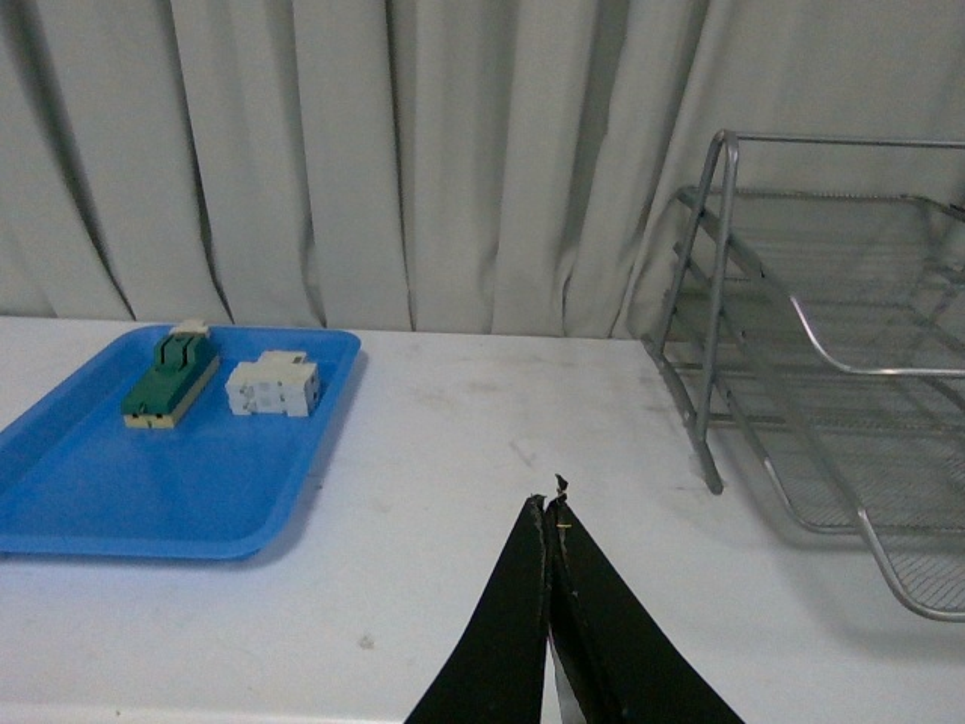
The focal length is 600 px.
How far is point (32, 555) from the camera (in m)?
0.42
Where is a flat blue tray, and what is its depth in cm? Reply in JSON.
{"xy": [91, 484], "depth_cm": 48.8}
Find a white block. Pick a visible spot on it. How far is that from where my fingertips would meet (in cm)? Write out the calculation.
Where the fingertips would meet: pixel (534, 497), depth ≈ 10.2 cm
White block: pixel (275, 385), depth ≈ 55.7 cm
Ahead = object depth - fingertip depth = 55.7 - 10.2 = 45.5 cm
Right of the fingertips ≈ -20.0 cm
Down from the fingertips ≈ -0.8 cm
Straight-line distance = √(ahead² + right² + down²) = √(45.5² + (-20.0)² + (-0.8)²) = 49.7 cm
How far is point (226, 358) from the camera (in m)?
0.66
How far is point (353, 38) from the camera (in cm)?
54.6
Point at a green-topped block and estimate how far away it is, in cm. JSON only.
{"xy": [169, 376], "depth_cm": 57.1}
